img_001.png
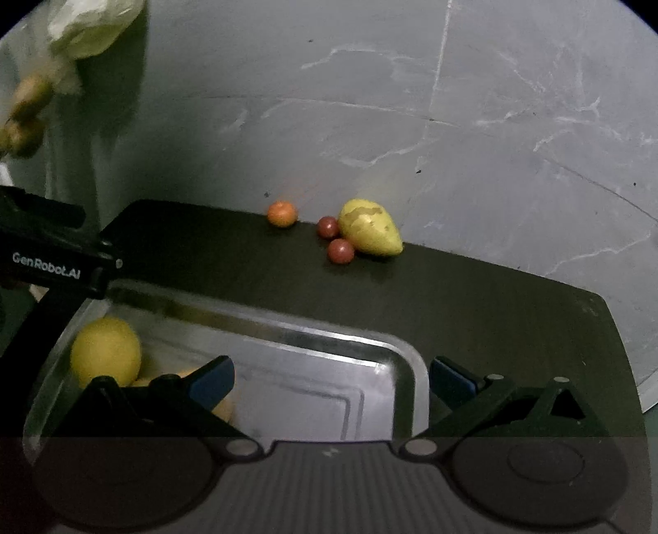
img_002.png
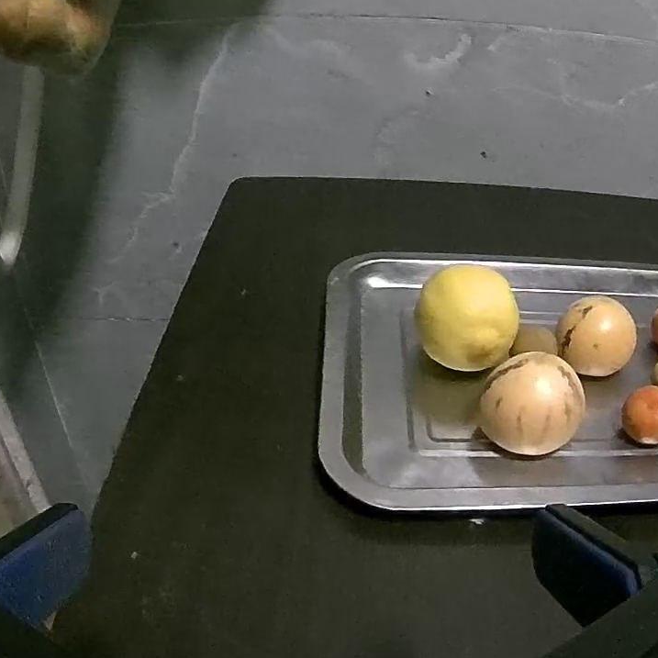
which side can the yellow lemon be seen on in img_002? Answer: right
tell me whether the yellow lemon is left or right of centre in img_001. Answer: left
